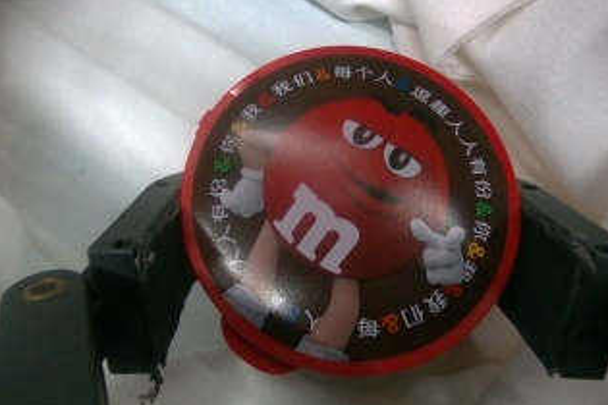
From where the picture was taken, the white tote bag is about 164 millimetres away.
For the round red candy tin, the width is 66 millimetres.
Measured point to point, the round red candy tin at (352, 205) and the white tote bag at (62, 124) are 134 millimetres apart.
